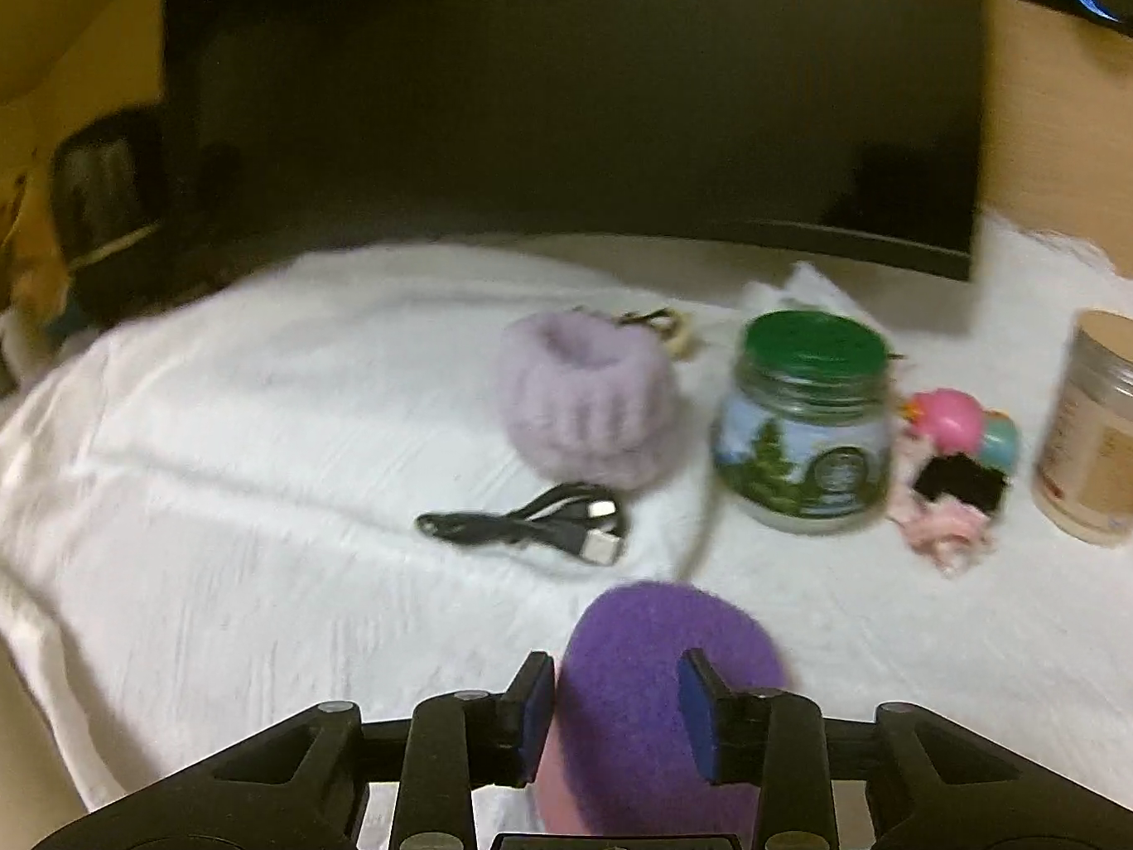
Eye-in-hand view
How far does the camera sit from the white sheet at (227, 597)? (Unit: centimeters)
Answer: about 26.2 centimeters
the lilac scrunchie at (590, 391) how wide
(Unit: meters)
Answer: about 0.073 meters
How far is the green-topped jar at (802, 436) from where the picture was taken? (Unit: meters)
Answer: about 0.244 meters
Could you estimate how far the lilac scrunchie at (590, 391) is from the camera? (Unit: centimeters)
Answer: about 22.4 centimeters
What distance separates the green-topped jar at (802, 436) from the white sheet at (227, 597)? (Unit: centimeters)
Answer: about 27.6 centimeters
